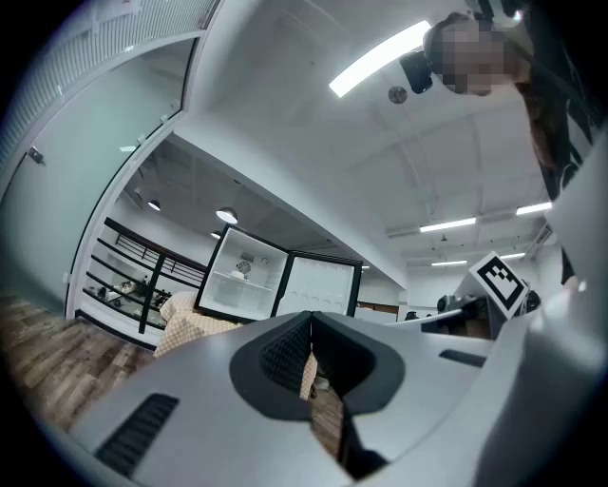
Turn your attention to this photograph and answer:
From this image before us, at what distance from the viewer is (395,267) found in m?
4.32

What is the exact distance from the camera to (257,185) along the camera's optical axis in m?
1.75

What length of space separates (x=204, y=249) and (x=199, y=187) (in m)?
1.81

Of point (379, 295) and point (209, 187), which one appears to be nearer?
point (209, 187)

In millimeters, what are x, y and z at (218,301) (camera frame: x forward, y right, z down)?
(741, -522, 351)

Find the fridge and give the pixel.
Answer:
[249,277]

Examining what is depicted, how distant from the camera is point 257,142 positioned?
1812mm

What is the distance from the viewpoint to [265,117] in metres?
1.99

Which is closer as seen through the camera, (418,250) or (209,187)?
(209,187)

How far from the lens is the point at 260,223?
161.38 inches

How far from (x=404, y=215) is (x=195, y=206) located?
19.386 ft

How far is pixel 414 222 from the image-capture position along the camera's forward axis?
3440 millimetres

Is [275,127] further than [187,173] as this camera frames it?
No

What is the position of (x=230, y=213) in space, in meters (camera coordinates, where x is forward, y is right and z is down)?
(3.002, -1.711, -0.665)

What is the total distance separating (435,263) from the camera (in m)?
4.30

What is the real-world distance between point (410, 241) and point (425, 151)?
2.90 metres

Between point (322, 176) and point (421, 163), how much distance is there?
1972 mm

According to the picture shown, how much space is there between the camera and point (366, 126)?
189.9 centimetres
